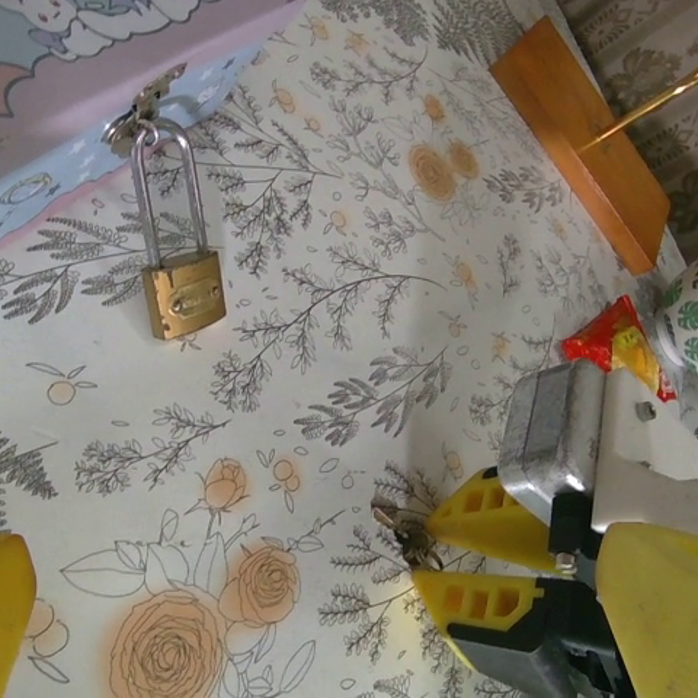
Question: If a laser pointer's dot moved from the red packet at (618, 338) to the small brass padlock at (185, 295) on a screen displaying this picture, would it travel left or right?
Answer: left

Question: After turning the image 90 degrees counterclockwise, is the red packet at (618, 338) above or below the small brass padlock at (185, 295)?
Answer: above

